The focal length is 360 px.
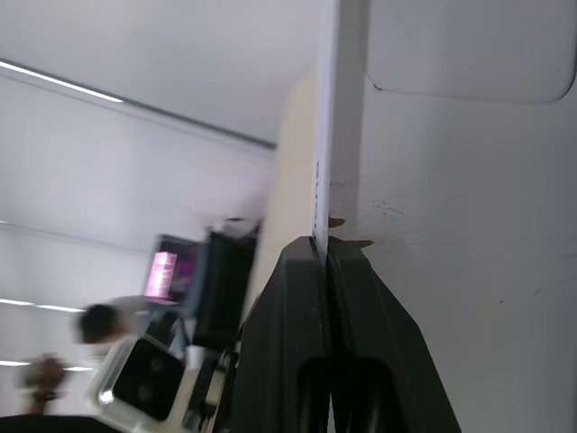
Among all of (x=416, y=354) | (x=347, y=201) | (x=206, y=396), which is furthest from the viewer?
(x=206, y=396)

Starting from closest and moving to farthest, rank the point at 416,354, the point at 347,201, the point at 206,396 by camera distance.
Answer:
the point at 416,354, the point at 347,201, the point at 206,396

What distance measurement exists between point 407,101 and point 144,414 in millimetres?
238

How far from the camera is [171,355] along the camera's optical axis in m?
0.258

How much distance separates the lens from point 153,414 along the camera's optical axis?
0.229m

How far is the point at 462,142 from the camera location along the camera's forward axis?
0.116 m

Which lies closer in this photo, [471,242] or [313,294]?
[313,294]

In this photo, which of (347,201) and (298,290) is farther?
(347,201)

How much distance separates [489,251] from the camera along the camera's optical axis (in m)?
0.111

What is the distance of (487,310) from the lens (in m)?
0.110

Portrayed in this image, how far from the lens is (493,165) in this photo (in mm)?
117

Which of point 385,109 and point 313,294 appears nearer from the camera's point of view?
point 313,294

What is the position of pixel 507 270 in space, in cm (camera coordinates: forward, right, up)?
(11.1, 7.1, -1.7)

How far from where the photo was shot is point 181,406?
0.785ft

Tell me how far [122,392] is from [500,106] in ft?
0.837

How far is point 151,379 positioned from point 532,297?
229mm

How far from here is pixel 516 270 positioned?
112 mm

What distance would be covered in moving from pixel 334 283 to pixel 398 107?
0.066 metres

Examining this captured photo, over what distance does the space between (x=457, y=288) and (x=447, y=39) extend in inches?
3.18

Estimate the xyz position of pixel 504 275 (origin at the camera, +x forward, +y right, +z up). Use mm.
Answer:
(111, 70, -19)

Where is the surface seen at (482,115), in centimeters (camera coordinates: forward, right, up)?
(11.8, 6.7, 3.4)

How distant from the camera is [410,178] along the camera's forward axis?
0.364 ft
